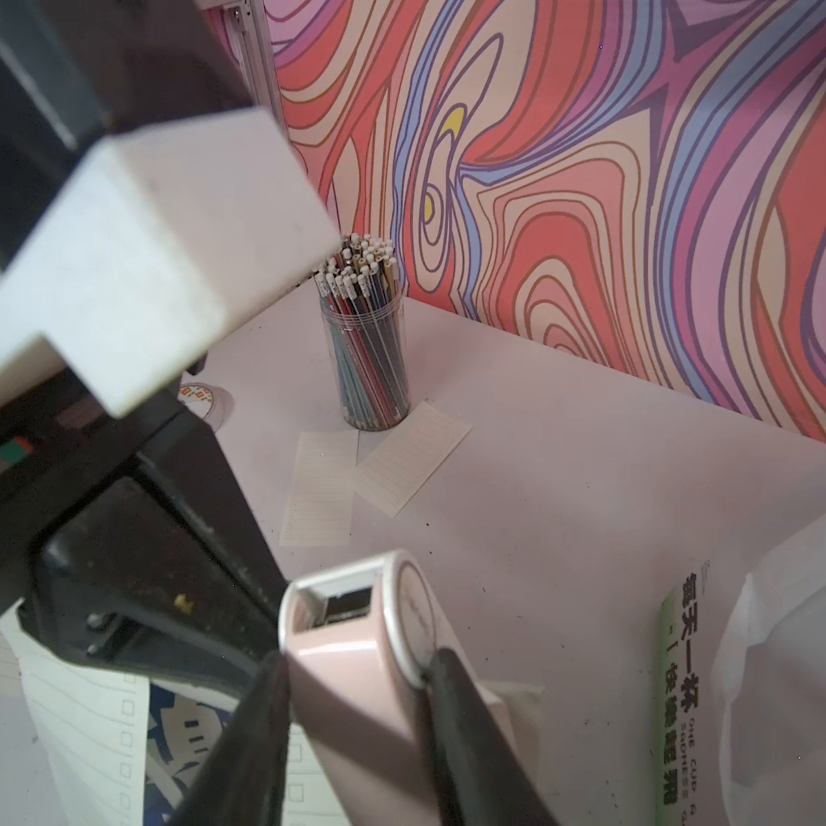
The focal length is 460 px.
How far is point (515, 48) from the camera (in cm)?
46.9
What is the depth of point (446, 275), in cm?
67.3
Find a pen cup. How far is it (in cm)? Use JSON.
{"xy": [367, 356], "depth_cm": 47.2}
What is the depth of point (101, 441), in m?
0.108
